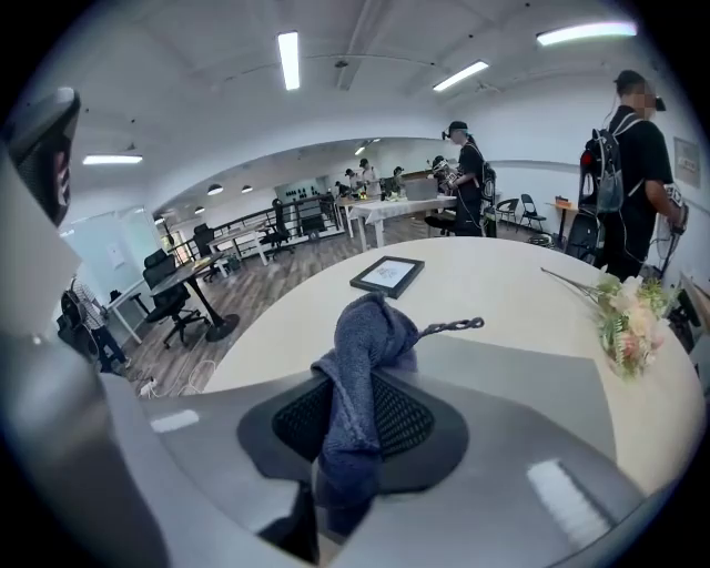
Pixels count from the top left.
Report the depth value at the spot at pixel (340, 236). Tell me briefly.
3.8m.
How much greater is the camera distance to the spot at pixel (232, 324) than to the spot at pixel (398, 290)? Tell me briefly.
1.2m behind.
Work out how far the spot at pixel (277, 236) is from the camera's viewpoint. Tell me briefly.
Around 3.0m.
